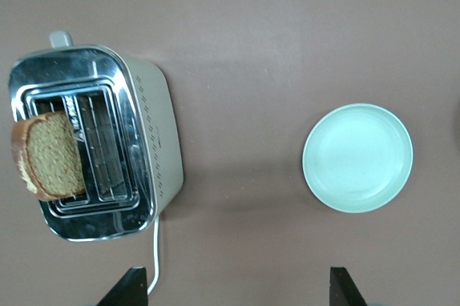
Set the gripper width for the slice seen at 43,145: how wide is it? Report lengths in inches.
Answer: 3.0 inches
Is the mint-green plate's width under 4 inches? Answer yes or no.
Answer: no
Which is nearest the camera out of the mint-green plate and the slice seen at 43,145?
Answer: the slice
